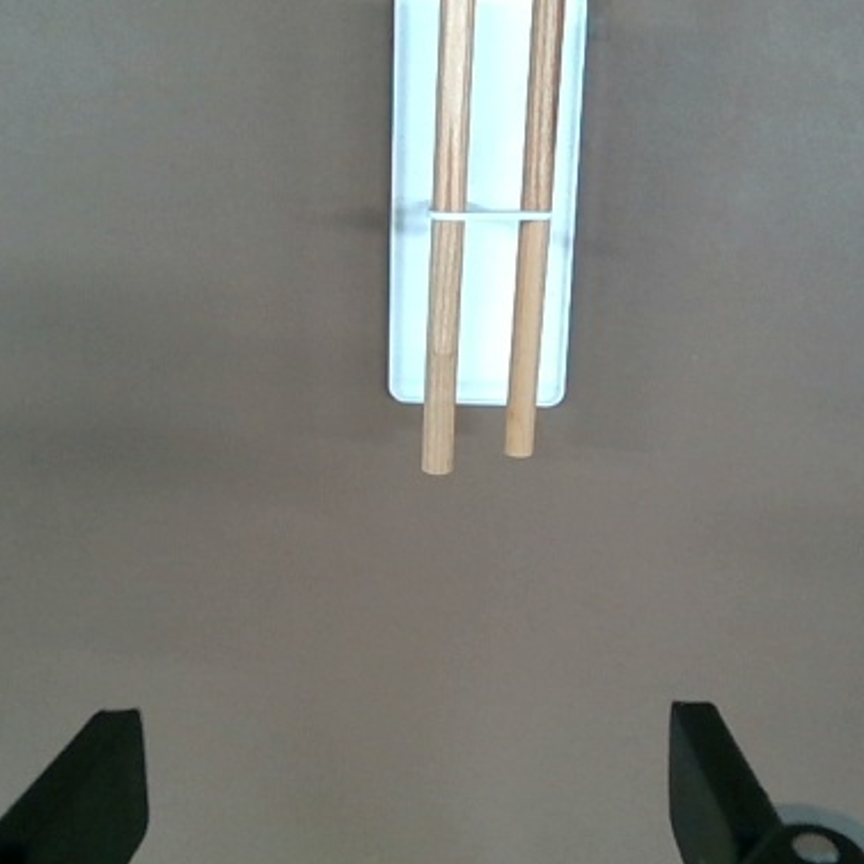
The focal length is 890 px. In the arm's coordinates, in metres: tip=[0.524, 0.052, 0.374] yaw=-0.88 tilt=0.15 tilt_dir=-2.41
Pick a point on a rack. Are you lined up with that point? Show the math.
Rack: at (489, 191)
Where the gripper would land: (440, 392)
Gap right in the picture: about 0.026 m
Gap up in the picture: about 0.086 m
Picture right, in the arm's axes = (cos(yaw), sin(yaw)) = (cos(-0.88), sin(-0.88)) = (0.637, -0.771)
Picture up, in the arm's axes = (-sin(yaw), cos(yaw)) = (0.771, 0.637)
Move = gap right * picture right + gap up * picture up = 0.026 * (0.637, -0.771) + 0.086 * (0.771, 0.637) = (0.083, 0.035) m
Goal = tip + move = (0.524, 0.052) + (0.083, 0.035) = (0.607, 0.087) m
Distance to move = sqrt(0.083^2 + 0.035^2) = 0.090 m
Lined up (within 0.02 m)? 0.090 >= 0.02, so no
